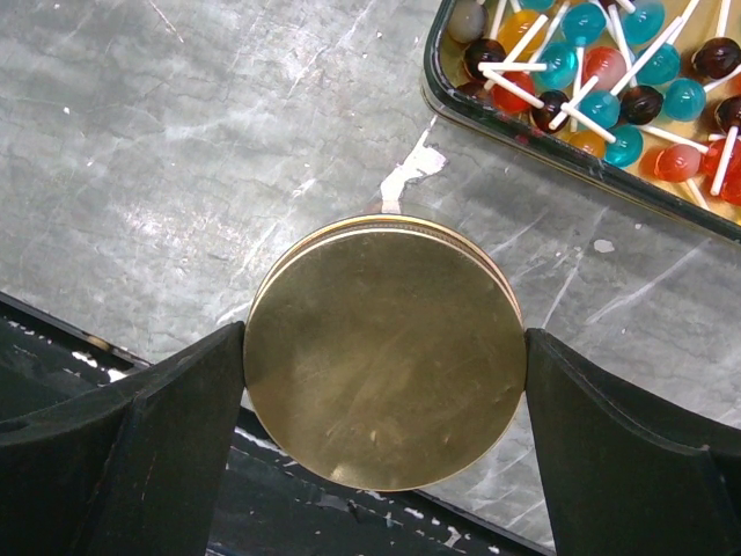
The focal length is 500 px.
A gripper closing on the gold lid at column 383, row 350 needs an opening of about 7.9 cm.
